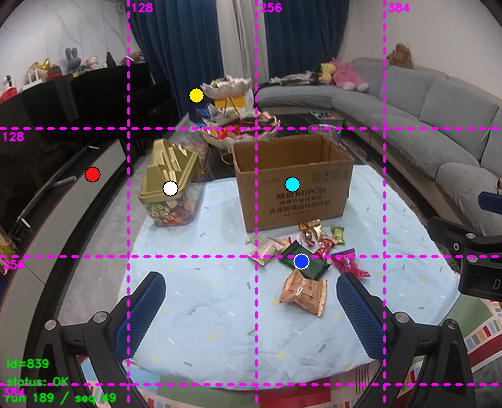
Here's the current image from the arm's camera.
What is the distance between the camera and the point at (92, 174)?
112.5 cm
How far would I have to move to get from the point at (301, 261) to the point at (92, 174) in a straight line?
144.3 cm
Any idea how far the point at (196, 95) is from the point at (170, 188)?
244.2 cm
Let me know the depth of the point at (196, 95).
239.0 cm
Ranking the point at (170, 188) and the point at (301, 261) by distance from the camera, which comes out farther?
the point at (170, 188)
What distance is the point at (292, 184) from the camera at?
38.2 cm
